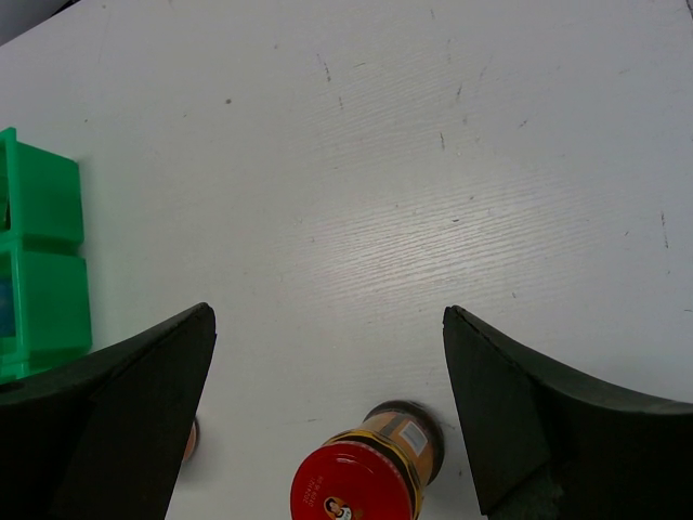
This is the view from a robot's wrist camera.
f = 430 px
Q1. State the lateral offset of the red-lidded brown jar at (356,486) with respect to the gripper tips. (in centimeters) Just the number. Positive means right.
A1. 1.2

